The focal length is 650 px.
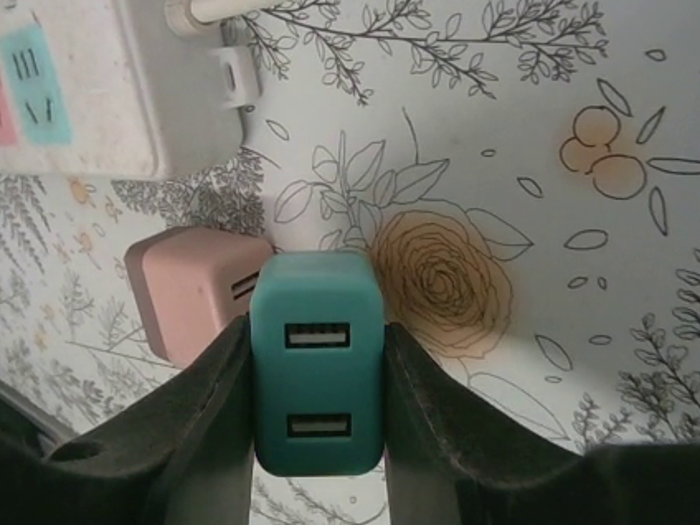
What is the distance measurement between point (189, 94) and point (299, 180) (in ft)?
0.119

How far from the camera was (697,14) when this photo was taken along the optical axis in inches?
3.94

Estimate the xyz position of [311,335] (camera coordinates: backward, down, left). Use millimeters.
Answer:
(-125, 14, 8)

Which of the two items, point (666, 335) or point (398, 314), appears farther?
point (398, 314)

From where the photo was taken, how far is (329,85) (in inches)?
6.09

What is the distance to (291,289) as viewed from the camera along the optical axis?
0.405 ft

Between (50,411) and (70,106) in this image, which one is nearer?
(70,106)

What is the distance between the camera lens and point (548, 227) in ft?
0.428

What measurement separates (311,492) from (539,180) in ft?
0.499

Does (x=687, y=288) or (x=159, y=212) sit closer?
(x=687, y=288)

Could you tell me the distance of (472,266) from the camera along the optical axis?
14.7 cm

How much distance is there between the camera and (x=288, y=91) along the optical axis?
0.165 meters

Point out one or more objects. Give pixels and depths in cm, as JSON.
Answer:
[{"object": "strip", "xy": [45, 5], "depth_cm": 16.9}, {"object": "loose pink plug", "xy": [185, 289], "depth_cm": 18.4}, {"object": "teal plug", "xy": [317, 385], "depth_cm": 12.5}, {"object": "table", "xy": [656, 187], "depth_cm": 11.4}]

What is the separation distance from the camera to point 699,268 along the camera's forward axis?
0.115 meters

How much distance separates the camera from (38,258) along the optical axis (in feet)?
1.080

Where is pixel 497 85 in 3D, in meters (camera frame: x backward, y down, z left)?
(-0.126, -0.035, -0.029)

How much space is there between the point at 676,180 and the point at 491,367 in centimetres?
6.2

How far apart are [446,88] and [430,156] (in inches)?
0.62
